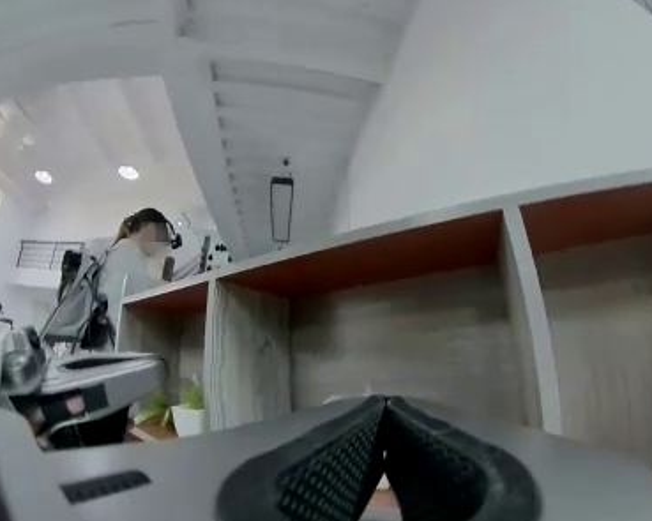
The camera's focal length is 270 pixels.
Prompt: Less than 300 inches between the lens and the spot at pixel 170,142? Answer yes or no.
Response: yes

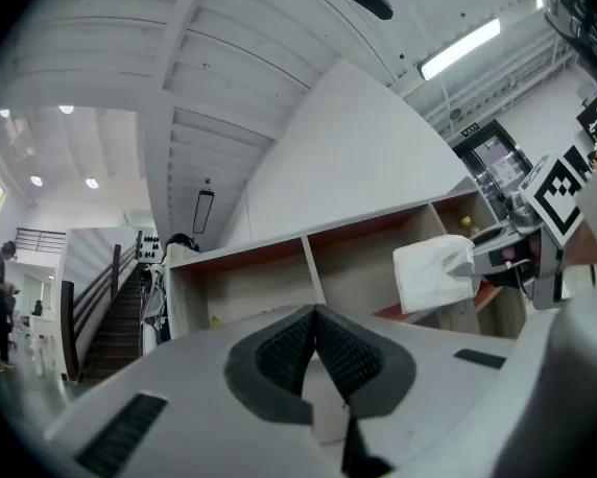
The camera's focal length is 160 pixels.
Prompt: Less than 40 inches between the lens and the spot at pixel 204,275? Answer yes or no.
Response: yes

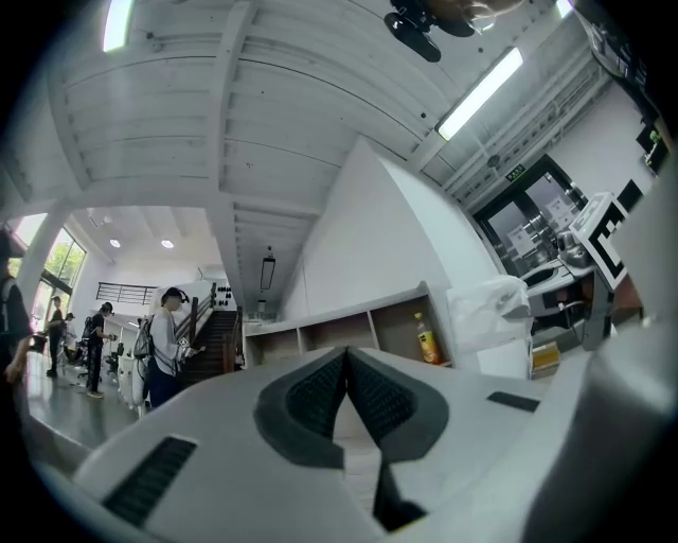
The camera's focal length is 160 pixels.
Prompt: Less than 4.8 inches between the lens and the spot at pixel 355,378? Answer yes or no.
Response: yes

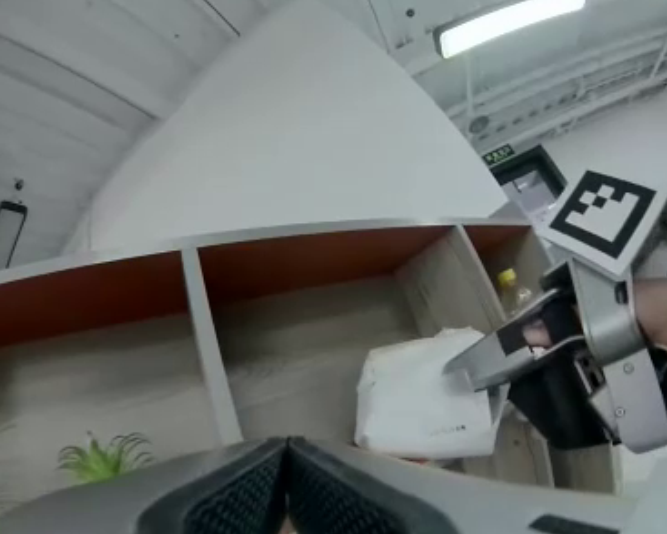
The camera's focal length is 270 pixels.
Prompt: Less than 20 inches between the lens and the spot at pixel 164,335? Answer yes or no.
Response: yes

